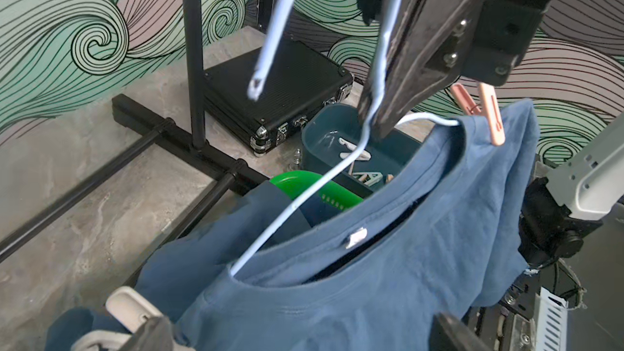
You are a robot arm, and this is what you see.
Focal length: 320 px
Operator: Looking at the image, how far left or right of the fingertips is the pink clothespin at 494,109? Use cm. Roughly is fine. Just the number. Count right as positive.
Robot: 15
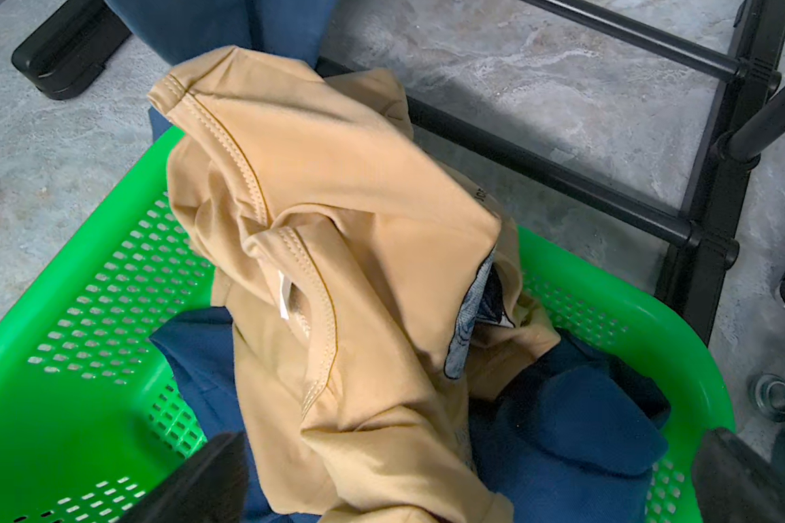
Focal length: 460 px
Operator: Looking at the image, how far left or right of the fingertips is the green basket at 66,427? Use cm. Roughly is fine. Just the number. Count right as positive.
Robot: -25
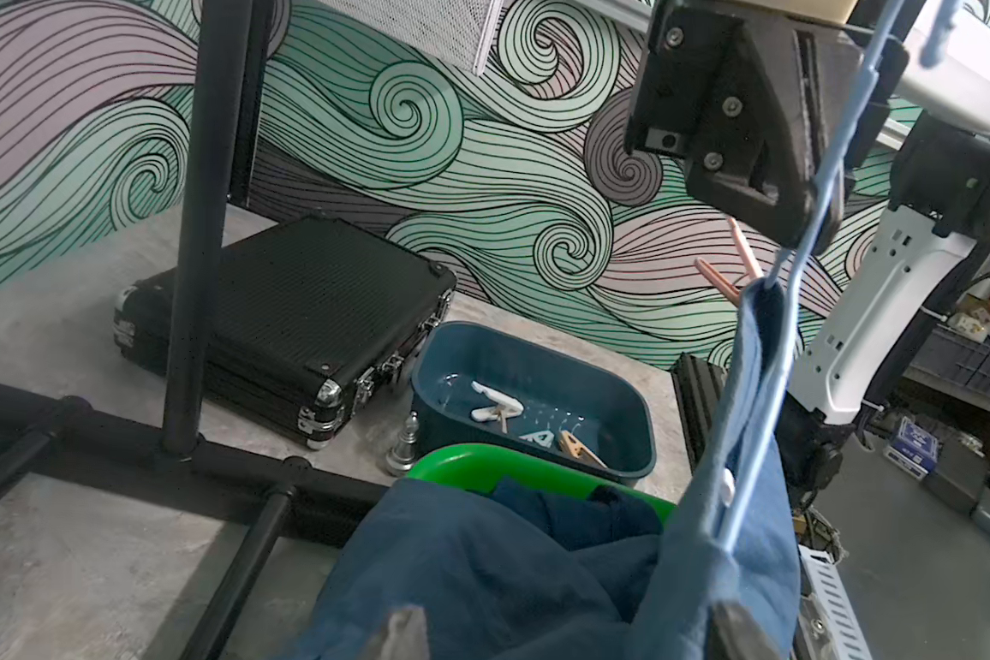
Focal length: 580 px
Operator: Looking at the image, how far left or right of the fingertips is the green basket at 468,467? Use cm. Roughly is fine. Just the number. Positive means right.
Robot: -7
